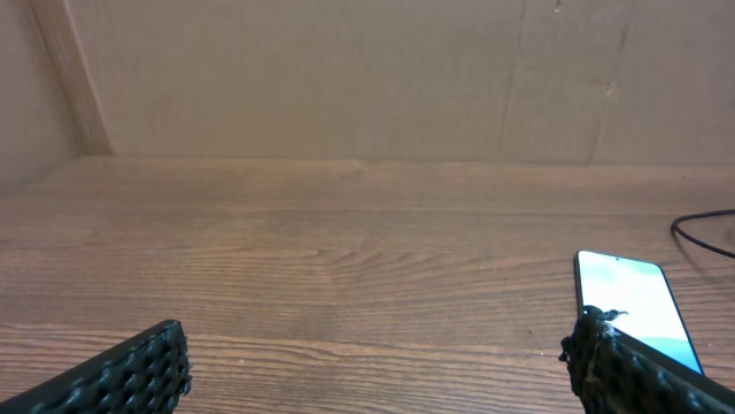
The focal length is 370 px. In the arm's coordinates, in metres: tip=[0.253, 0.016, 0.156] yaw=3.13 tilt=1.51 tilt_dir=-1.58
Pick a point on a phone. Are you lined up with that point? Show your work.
Phone: at (621, 283)
Going straight down, the gripper lands: below the image
Offset right in the image ≈ 0.235 m
Offset up in the image ≈ 0.197 m
Image right, in the arm's axes = (cos(yaw), sin(yaw)) = (cos(3.13), sin(3.13)) = (-1.000, 0.012)
Image up, in the arm's axes = (-sin(yaw), cos(yaw)) = (-0.012, -1.000)
Move = offset right × image right + offset up × image up = 0.235 × (-1.000, 0.012) + 0.197 × (-0.012, -1.000) = (-0.237, -0.194) m
Goal = tip + move = (0.253, 0.016) + (-0.237, -0.194) = (0.016, -0.178) m
Length of the move = √((-0.237)² + (-0.194)²) = 0.306 m
Lined up (within 0.02 m)? 0.306 ≥ 0.02, so no
